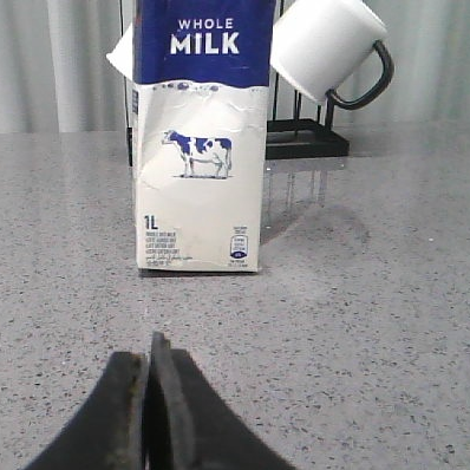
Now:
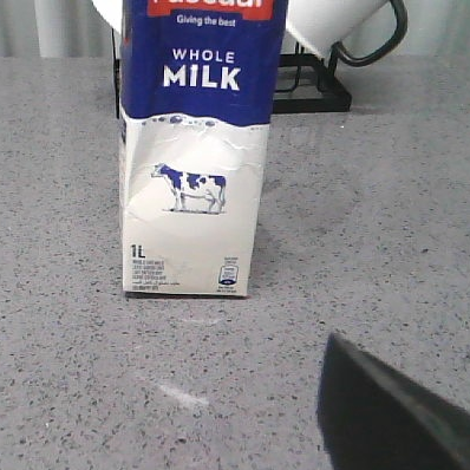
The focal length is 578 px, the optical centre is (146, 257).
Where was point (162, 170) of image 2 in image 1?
[171, 137]
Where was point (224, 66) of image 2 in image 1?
[225, 32]
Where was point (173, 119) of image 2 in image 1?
[180, 86]
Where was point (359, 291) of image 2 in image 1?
[369, 267]
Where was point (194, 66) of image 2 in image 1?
[198, 35]
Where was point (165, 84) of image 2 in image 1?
[173, 52]
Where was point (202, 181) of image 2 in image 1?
[209, 144]
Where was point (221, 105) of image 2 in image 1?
[223, 69]
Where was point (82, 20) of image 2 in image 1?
[98, 99]
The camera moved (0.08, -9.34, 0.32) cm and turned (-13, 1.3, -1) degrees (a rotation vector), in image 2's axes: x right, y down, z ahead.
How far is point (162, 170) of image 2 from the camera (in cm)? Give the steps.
Match in image 1: (171, 137)
Lens distortion: small
With the camera's turn undone = (171, 137) rotated by (13, -1.3, 1) degrees = (163, -9)
Disparity in y = -9 - 170 = -179 px
Pixels from centre = -9 - 257 = -266 px
Depth = (focal length * move down - pixels from centre * move ahead) / disparity = (578 * (-9.34) - (-266) * 0.32) / (-179) = (-5398.52 - (-85.12)) / (-179) = -5313.4 / (-179) = 29.7 cm
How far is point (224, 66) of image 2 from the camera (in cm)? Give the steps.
Match in image 1: (225, 32)
Lens distortion: small
With the camera's turn undone = (225, 32) rotated by (13, -1.3, 1) degrees = (226, -134)
Disparity in y = -134 - 66 = -200 px
Pixels from centre = -134 - 257 = -391 px
Depth = (focal length * move down - pixels from centre * move ahead) / disparity = (578 * (-9.34) - (-391) * 0.32) / (-200) = (-5398.52 - (-125.12)) / (-200) = -5273.4 / (-200) = 26.4 cm
